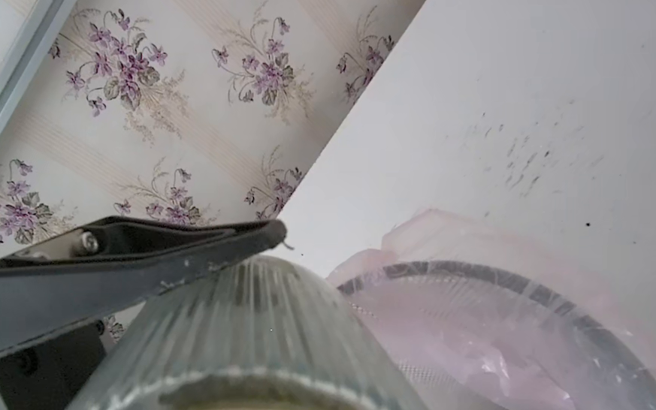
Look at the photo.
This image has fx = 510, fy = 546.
**Question:** Compute the depth of pixel (28,348) in camera coordinates. Reply in plain English.
**Answer:** Pixel (28,348) appears at a camera distance of 12.3 centimetres.

**Question:** How much distance separates the camera from pixel (34,275)? Reply in plain English.
**Answer:** The camera is separated from pixel (34,275) by 11.3 centimetres.

**Question:** Depth reading at pixel (597,25)? Reply in plain English.
**Answer:** Measured from the camera, pixel (597,25) is 61.1 centimetres away.

